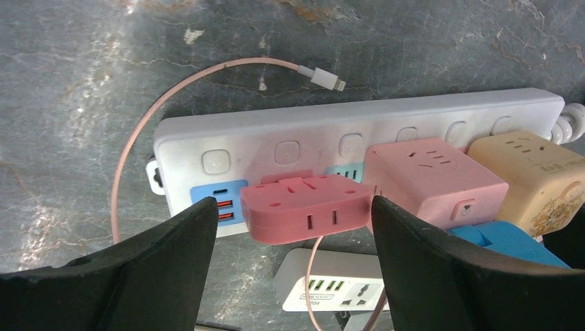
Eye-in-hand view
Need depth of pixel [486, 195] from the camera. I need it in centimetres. That's 16cm.
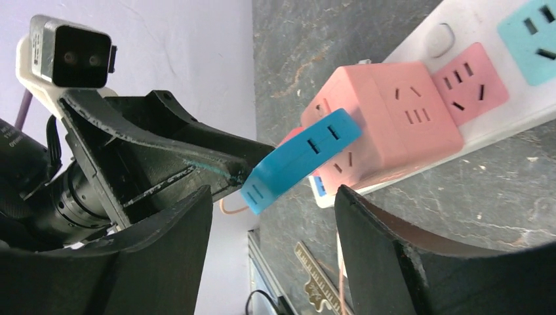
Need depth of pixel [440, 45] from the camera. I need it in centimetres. That's 16cm.
